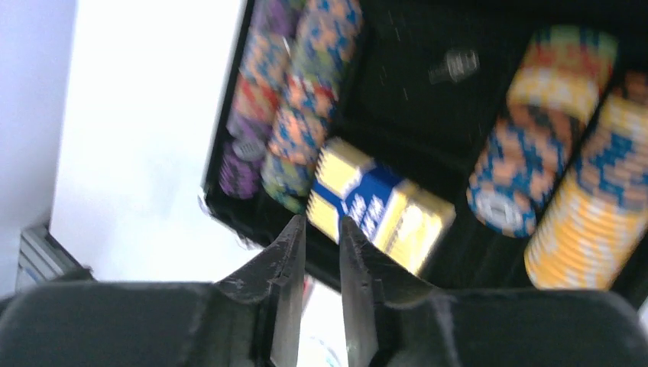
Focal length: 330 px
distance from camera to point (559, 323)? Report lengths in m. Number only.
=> 0.031
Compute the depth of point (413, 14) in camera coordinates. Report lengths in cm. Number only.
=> 20.0
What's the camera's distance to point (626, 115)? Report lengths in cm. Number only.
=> 15.3
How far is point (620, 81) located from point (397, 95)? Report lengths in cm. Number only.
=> 12.0
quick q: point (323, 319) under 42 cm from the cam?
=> Yes
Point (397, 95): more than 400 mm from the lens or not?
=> No
